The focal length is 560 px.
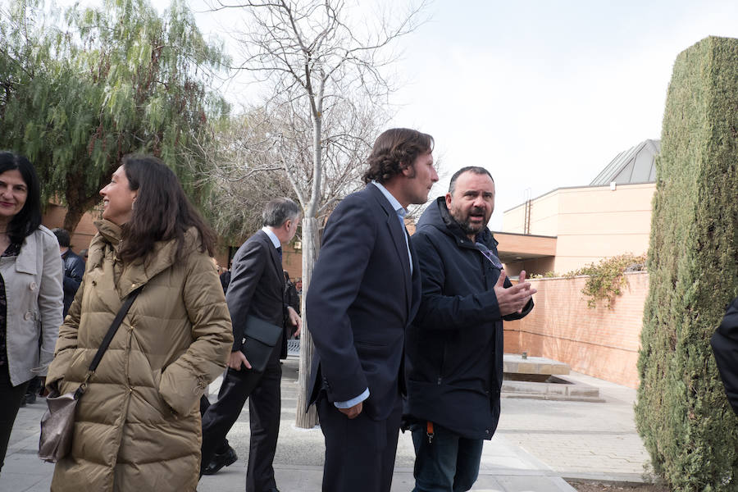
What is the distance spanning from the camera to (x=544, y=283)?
61.3 ft

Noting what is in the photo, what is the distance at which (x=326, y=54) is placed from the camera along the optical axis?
19.5 feet

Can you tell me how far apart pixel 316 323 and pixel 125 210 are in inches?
39.1

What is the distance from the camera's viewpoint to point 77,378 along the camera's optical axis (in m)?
2.17

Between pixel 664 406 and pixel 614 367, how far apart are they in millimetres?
10054

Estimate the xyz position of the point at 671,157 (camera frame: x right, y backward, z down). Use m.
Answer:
(2.52, -4.68, -0.73)

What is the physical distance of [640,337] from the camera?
4.82 metres

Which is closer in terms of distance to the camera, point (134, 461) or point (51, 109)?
point (134, 461)

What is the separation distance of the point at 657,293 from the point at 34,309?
4413mm

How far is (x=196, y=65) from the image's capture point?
15453 mm

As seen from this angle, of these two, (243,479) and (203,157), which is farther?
(203,157)

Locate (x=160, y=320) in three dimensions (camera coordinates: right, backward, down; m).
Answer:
(-0.82, -2.22, 0.29)

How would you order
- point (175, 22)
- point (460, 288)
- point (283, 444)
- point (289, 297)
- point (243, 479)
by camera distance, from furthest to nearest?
1. point (175, 22)
2. point (289, 297)
3. point (283, 444)
4. point (243, 479)
5. point (460, 288)

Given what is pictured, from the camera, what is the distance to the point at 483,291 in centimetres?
299

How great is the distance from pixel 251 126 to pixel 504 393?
22.7 feet

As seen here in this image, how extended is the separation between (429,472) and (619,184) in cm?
2944

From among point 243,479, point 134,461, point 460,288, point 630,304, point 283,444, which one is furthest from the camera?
point 630,304

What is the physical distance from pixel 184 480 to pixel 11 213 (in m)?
1.72

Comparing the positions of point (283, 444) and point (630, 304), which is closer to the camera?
point (283, 444)

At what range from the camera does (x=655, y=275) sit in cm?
465

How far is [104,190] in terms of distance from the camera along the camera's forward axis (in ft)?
7.81

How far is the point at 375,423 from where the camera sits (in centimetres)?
217

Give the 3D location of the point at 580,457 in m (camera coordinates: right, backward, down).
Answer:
(2.20, -5.87, 2.20)
